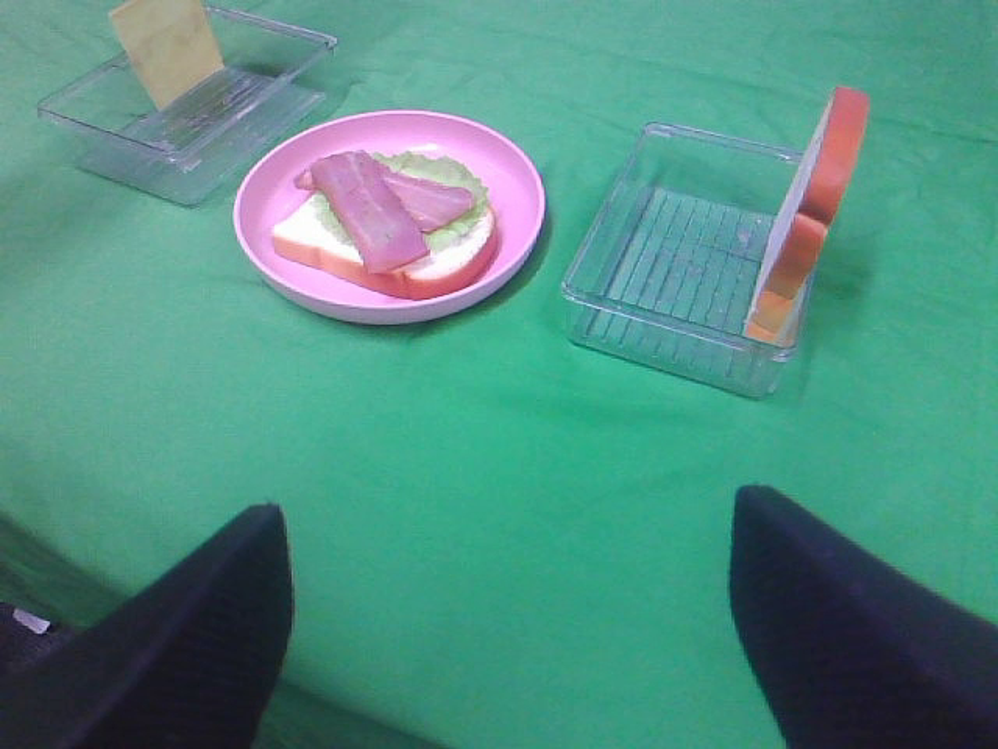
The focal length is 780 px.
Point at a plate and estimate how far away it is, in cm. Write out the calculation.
Location: (268, 195)
Opposite edges: (234, 217), (543, 217)
Apparent span = 543 - 234 = 309 px
Real span ~ 20.2 cm
Distance = focal length * real span / apparent span = 780 * 20.2 / 309 = 51.0 cm
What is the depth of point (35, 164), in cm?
59.0
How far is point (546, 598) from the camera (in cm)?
37.0
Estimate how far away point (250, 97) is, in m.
0.648
